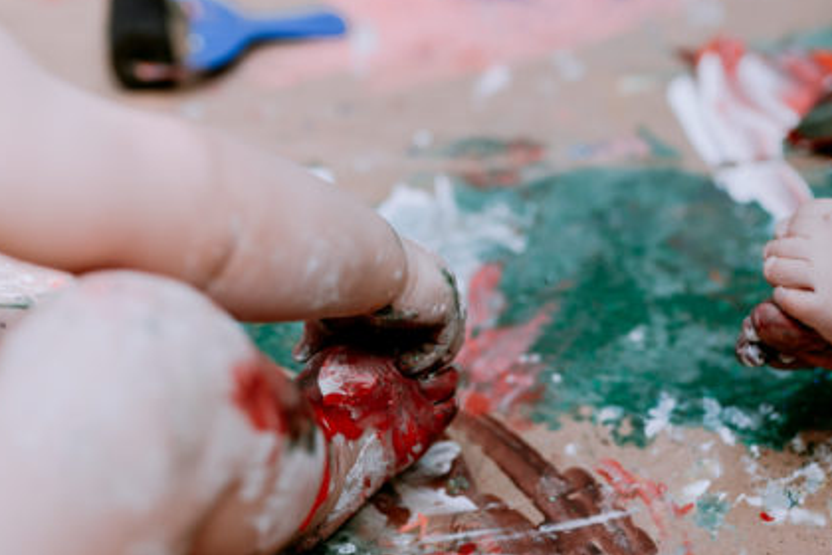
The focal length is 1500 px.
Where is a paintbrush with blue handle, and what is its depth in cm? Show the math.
Pixel: (193, 32)
Edges: (109, 36), (347, 26)
Size in the image = sqrt((347 - 109)**2 + (36 - 26)**2) = 238 px
Actual size ~ 15.0 cm
Distance = focal length * actual size / size in the image = 1500 * 15.0 / 238 = 94.5 cm
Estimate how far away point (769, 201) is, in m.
0.80
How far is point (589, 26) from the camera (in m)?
0.95
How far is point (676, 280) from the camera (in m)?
0.75
